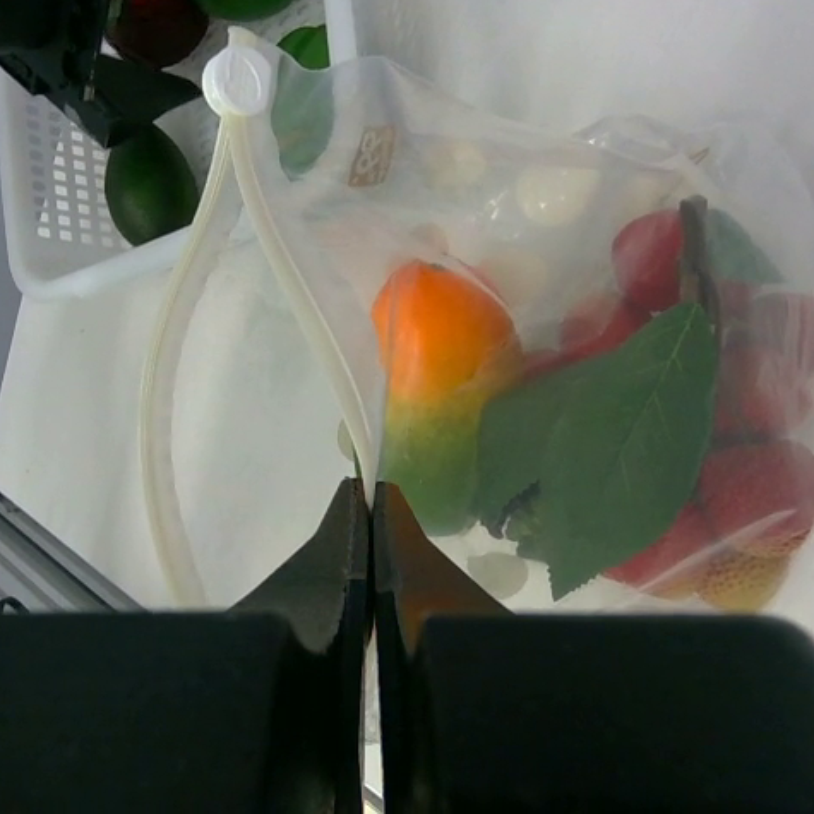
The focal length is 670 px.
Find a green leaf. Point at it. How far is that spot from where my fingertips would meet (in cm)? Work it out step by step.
Where the fingertips would meet: at (370, 497), depth ≈ 14.9 cm
Green leaf: at (629, 437), depth ≈ 20.6 cm
Forward = object depth − fingertip depth = 20.6 − 14.9 = 5.7 cm
Right of the fingertips ≈ 7.9 cm
Down from the fingertips ≈ -1.1 cm
Distance = √(forward² + right² + down²) = √(5.7² + 7.9² + (-1.1)²) = 9.8 cm
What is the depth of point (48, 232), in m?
0.433
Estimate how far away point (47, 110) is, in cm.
44.3
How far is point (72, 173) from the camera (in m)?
0.449
